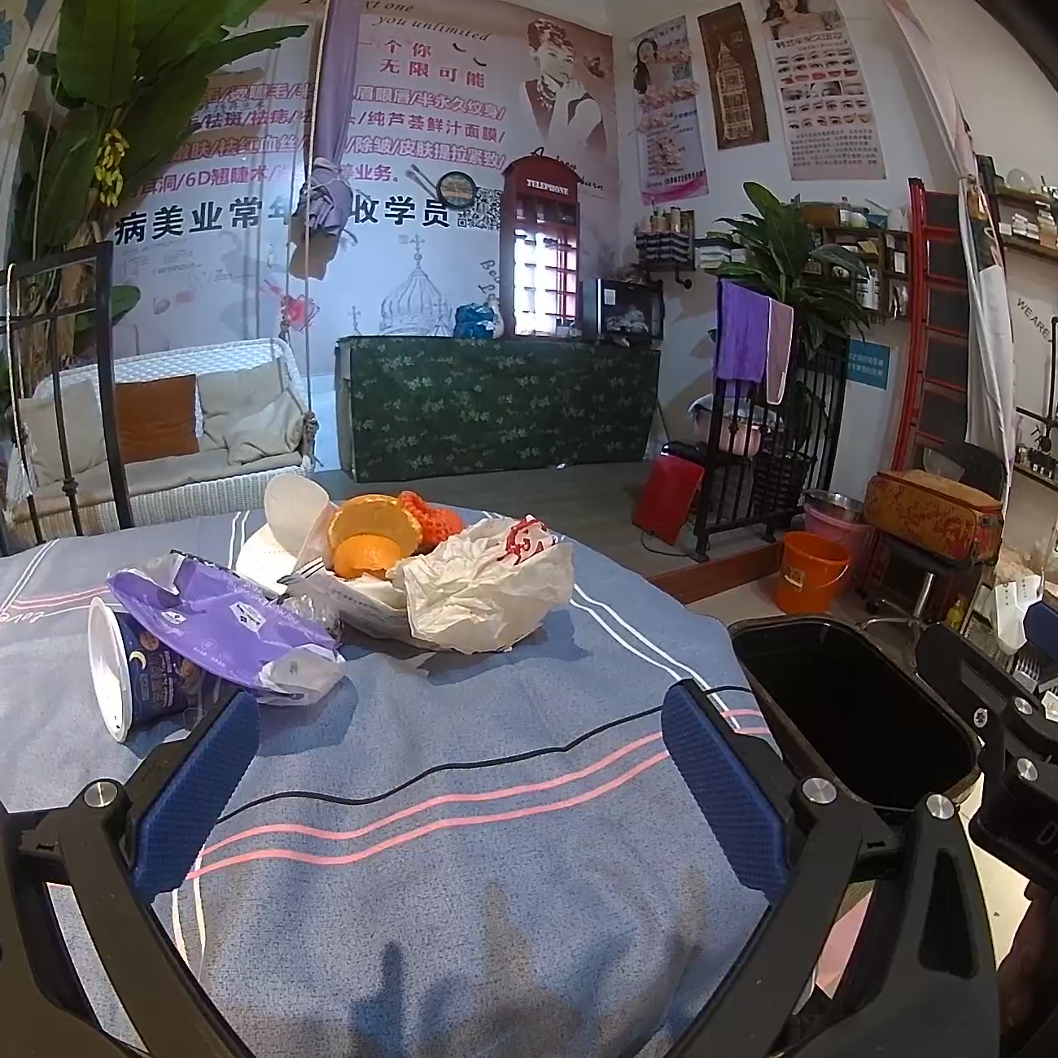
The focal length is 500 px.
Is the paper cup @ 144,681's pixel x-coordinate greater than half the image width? No.
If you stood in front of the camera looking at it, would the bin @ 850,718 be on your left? Yes.
